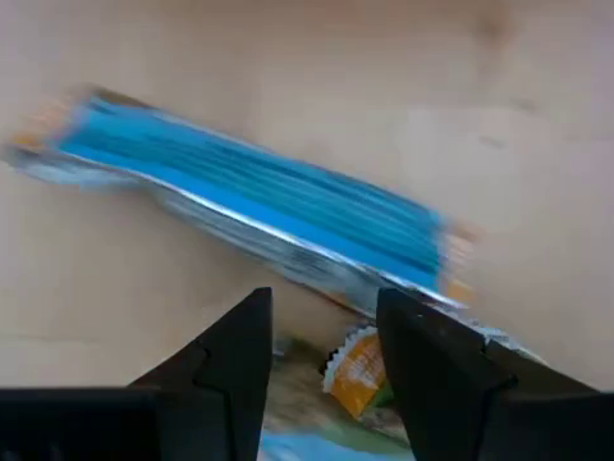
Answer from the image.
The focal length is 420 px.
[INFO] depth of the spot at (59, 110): 132 millimetres
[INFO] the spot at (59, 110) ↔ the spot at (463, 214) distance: 135 millimetres
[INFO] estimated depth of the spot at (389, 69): 129 millimetres
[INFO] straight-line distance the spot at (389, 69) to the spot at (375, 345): 83 millimetres
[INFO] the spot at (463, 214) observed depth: 129 millimetres
